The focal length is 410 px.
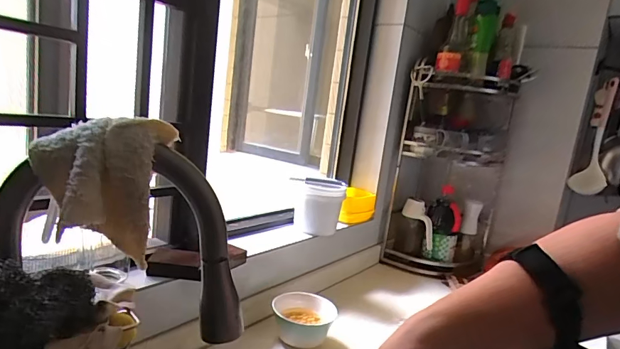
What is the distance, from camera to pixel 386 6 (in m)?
1.394

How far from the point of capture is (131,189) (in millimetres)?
351

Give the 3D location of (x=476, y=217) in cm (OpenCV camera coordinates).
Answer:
(51.8, 13.3, 129.3)

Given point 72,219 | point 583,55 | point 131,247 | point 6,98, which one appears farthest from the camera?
point 583,55

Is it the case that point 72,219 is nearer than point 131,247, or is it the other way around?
point 72,219

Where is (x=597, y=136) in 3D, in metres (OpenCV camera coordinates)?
(0.840, -0.109, 1.231)

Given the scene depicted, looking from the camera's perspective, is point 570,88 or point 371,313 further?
point 570,88

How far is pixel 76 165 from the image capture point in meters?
0.333

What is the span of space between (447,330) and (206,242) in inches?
9.16

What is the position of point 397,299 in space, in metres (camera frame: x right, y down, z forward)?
(0.230, 0.329, 1.080)

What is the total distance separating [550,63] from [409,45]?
39.7 cm

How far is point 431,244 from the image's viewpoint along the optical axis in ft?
4.100

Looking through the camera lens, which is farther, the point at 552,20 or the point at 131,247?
the point at 552,20

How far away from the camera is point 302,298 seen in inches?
35.45

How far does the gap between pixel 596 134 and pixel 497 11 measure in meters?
0.466

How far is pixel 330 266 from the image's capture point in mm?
1094

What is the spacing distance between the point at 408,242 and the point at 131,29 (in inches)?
38.80

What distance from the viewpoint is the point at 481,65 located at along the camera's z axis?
1.145 meters

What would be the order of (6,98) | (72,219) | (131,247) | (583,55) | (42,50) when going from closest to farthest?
(72,219), (131,247), (42,50), (6,98), (583,55)

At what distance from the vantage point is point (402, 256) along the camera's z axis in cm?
129.4

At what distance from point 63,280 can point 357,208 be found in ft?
2.957

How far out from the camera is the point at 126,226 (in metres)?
0.355

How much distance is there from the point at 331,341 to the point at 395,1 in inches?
45.55
